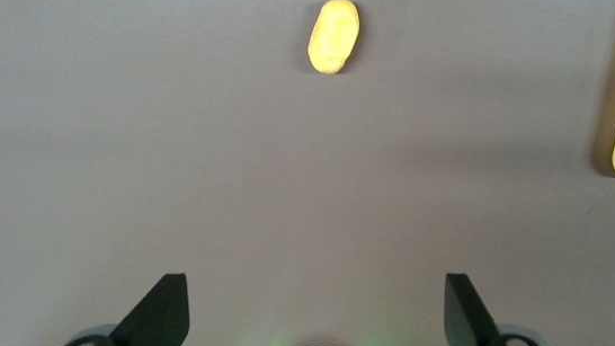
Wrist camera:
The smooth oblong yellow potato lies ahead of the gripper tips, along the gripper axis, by three hundred seventy-four millimetres.
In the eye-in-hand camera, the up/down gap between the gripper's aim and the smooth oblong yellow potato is one hundred fifty-six millimetres up.
